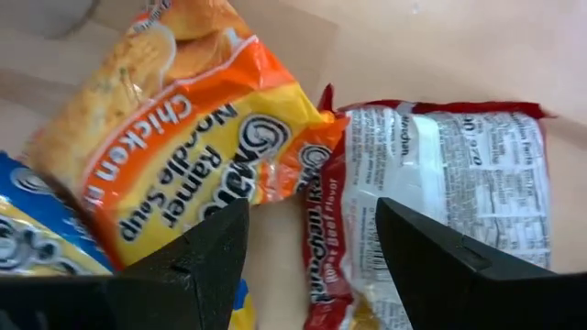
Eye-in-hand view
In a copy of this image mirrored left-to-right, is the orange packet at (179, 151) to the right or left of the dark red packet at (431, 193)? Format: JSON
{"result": "right"}
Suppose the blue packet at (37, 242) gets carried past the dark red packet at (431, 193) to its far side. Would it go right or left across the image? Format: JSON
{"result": "right"}
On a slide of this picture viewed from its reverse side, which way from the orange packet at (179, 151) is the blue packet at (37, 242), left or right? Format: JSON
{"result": "right"}
